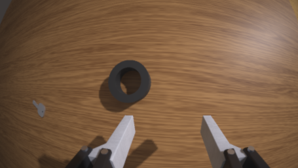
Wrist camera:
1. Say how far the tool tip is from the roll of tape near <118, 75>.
My estimate: 3.4 in.
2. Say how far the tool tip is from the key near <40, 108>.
My estimate: 9.5 in.
